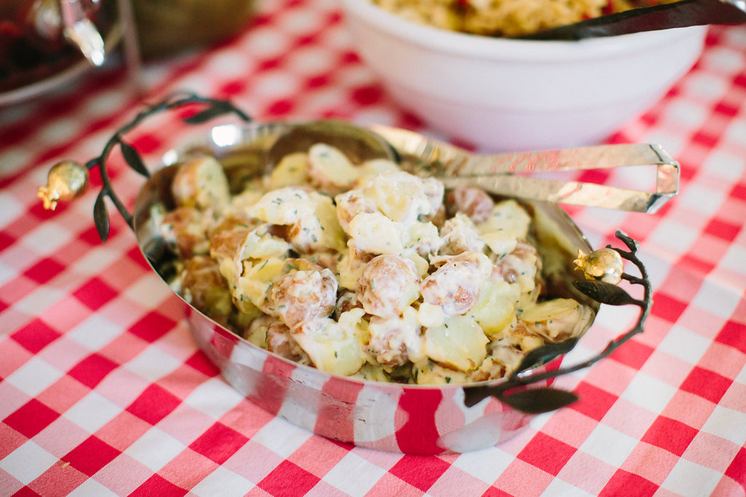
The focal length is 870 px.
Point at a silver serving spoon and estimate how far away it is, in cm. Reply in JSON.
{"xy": [496, 165], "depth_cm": 56.2}
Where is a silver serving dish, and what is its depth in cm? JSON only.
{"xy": [352, 395], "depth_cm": 46.3}
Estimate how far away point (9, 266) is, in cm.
62.4
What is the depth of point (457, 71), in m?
0.64
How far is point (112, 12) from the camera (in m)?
0.74
